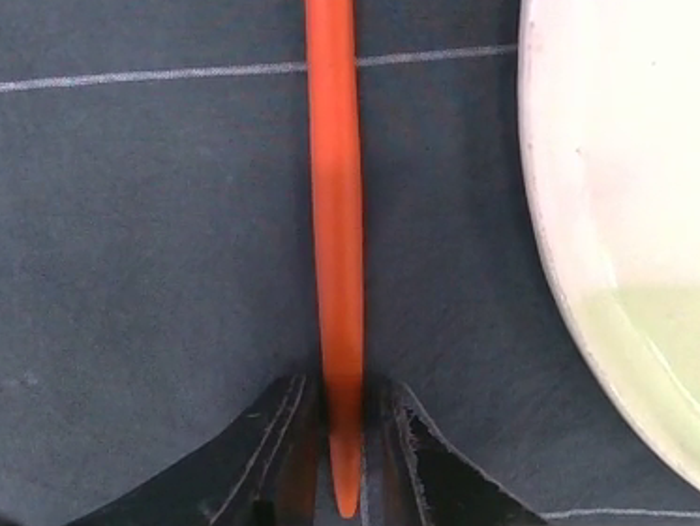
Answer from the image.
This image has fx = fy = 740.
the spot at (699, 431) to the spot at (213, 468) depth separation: 0.049m
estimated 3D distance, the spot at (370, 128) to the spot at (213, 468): 0.065m
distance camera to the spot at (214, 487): 0.086m
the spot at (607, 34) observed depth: 0.120m
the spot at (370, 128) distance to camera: 0.130m
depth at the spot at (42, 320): 0.139m
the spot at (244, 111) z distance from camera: 0.129m
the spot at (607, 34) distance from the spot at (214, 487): 0.092m
